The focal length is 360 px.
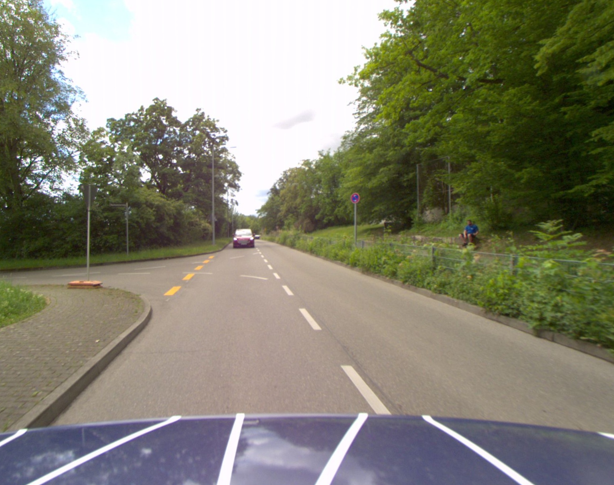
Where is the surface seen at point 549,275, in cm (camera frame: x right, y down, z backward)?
(337, 45, -598)

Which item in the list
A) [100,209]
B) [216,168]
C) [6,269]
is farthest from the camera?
[216,168]

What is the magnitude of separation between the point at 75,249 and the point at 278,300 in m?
17.7

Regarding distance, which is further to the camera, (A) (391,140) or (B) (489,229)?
(A) (391,140)

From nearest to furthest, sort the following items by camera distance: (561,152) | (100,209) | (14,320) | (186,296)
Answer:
(14,320)
(186,296)
(561,152)
(100,209)

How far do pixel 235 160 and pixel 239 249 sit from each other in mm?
26342

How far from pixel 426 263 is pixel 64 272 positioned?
1579cm

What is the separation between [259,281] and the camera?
1167 centimetres

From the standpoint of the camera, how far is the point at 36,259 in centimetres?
1956

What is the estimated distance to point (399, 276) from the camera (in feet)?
32.6

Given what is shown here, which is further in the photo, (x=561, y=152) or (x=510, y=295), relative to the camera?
(x=561, y=152)

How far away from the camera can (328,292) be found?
971cm

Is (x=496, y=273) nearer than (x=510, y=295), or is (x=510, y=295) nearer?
(x=510, y=295)

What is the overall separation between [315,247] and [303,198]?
51.4m

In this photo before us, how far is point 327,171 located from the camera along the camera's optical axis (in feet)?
227

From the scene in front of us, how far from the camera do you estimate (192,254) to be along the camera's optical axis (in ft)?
73.9

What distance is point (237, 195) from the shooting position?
53.2 meters

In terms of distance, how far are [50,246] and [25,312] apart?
665 inches

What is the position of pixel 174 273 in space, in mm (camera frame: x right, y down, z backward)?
(-5643, 1294, -14545)

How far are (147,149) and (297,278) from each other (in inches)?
892

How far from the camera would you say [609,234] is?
47.9ft

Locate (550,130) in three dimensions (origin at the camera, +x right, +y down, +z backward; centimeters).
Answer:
(861, -413, -1506)

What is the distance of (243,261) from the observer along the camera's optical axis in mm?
18888
